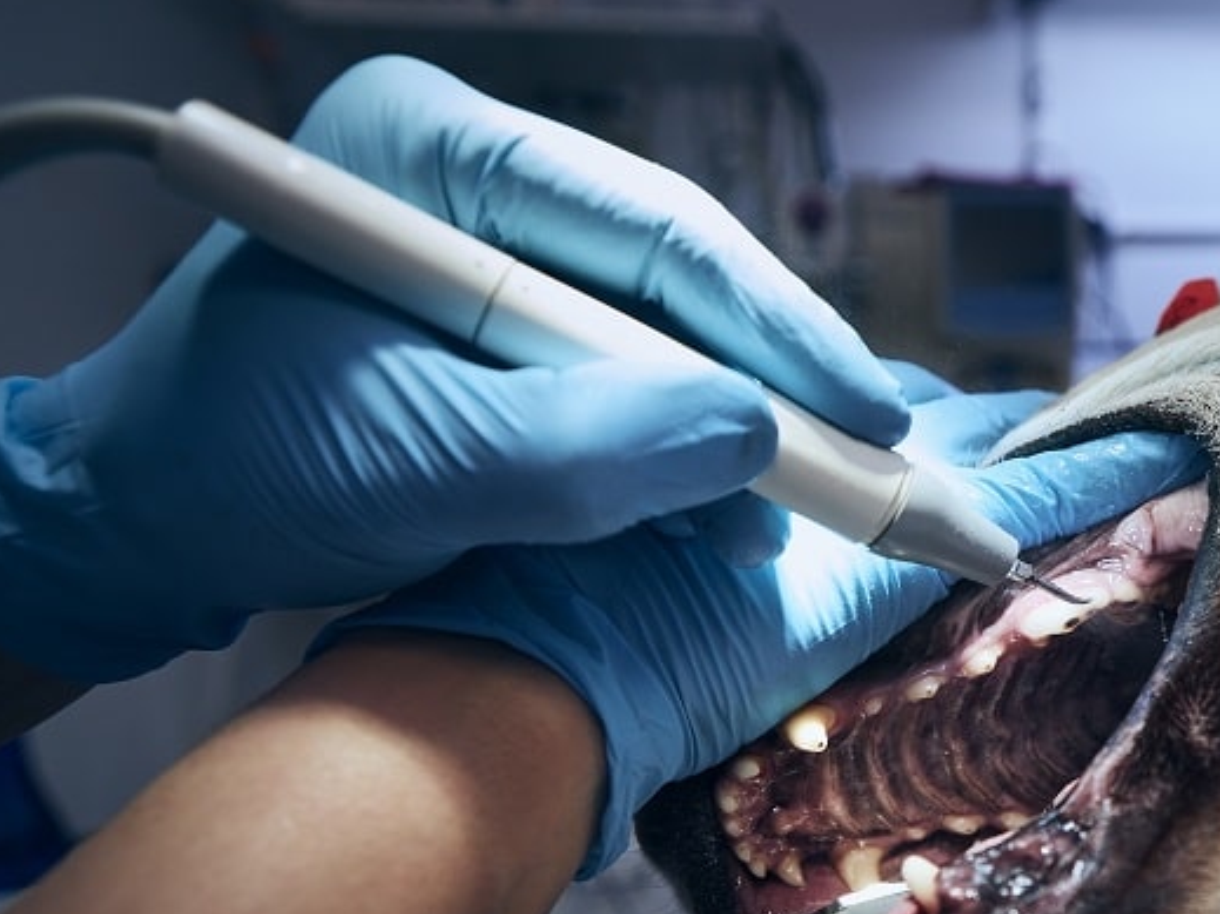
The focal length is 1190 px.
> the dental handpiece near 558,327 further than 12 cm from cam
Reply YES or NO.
YES
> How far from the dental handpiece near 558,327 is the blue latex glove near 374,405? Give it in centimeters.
3.7
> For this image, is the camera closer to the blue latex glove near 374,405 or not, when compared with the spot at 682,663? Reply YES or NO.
YES
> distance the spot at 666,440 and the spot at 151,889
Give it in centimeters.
11.1
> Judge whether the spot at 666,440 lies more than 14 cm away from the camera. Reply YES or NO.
YES
